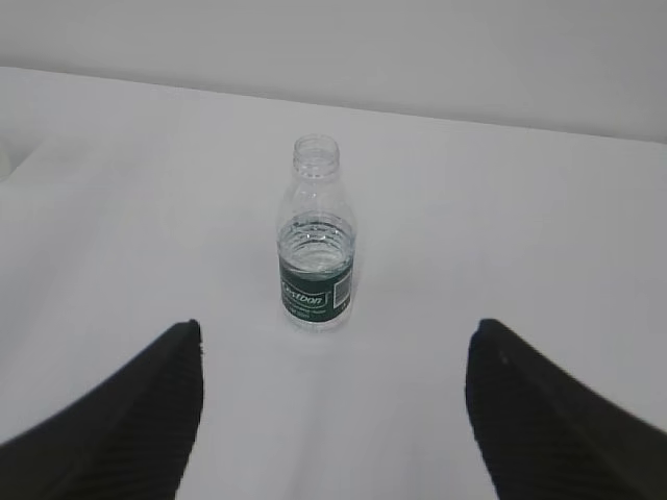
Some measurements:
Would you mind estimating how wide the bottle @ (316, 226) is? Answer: 55 mm
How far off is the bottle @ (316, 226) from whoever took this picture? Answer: 348 mm
